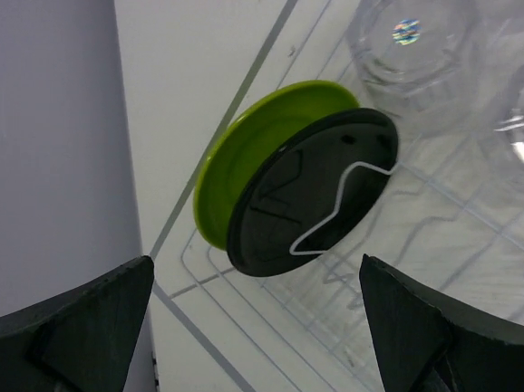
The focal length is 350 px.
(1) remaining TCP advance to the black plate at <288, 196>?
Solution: Still 0.076 m.
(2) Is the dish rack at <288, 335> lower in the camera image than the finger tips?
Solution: Yes.
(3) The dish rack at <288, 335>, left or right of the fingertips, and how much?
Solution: 0.025 m to the right.
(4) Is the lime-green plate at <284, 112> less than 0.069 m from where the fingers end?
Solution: No
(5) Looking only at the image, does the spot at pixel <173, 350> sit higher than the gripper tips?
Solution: No.
